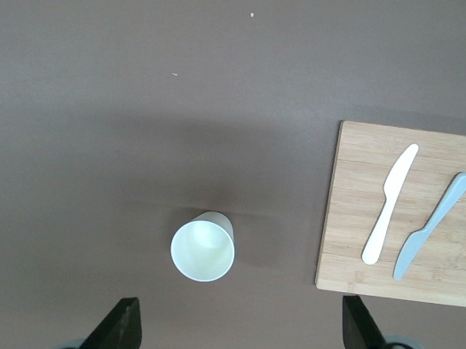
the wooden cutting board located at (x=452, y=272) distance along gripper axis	0.303 metres
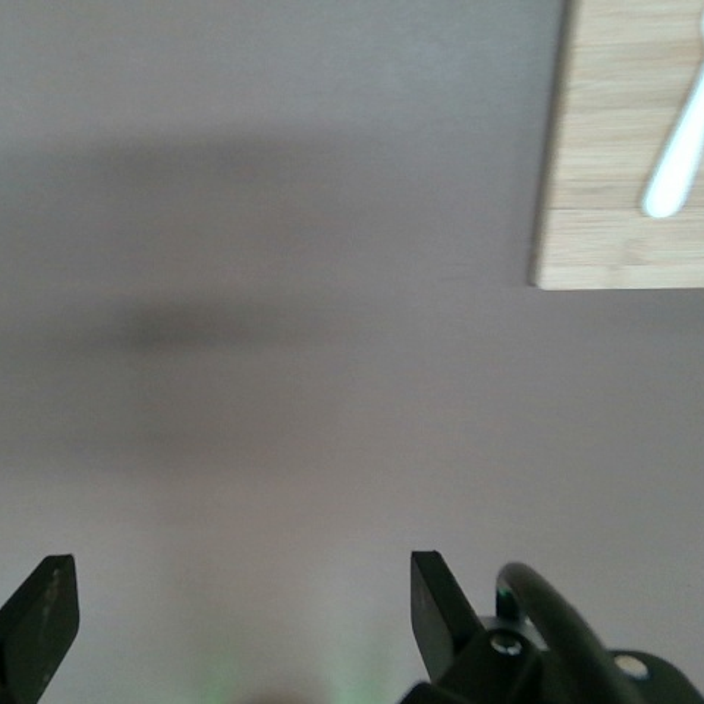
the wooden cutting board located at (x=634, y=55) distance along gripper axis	0.186 metres
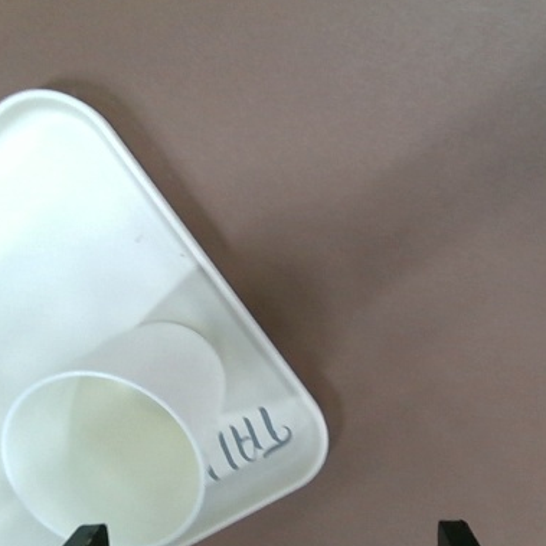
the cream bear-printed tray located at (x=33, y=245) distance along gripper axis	0.109 metres
